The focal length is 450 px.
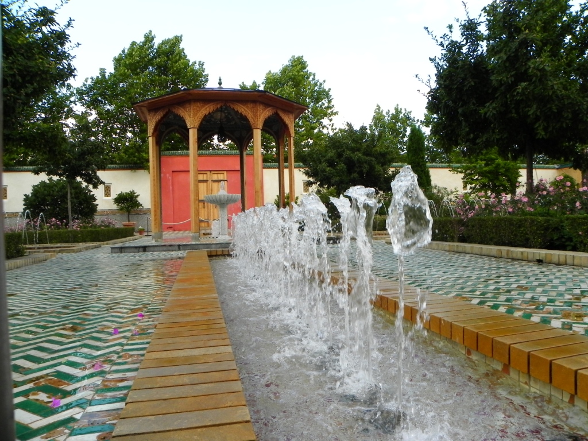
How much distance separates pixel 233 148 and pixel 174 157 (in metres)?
6.65

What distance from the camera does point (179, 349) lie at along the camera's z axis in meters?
1.96

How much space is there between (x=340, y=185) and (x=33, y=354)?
16190 millimetres

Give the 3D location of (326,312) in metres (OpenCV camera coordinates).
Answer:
(0.27, 0.76, 3.70)

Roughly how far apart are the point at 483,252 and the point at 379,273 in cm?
299

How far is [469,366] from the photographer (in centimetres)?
222

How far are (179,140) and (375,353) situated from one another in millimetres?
24459

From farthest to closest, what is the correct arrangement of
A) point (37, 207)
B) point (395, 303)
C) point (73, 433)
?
point (37, 207)
point (395, 303)
point (73, 433)

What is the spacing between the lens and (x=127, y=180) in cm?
2103

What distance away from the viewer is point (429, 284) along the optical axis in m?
4.31

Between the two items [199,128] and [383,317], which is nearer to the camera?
[383,317]

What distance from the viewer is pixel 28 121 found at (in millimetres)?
11031

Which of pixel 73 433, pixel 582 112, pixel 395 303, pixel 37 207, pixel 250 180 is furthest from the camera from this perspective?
pixel 250 180

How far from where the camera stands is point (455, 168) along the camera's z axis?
886 inches

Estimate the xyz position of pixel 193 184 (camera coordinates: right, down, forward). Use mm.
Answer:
(-2169, -789, 9680)

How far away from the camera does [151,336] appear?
8.89ft

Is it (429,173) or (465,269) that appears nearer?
(465,269)

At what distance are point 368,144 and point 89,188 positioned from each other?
38.0 feet

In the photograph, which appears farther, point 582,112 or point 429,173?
point 429,173

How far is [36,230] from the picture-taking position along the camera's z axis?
1367 cm

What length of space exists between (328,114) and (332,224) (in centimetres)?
1167

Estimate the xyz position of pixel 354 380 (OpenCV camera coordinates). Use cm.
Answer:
(29, 76, 213)

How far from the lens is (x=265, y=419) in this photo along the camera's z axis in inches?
68.0
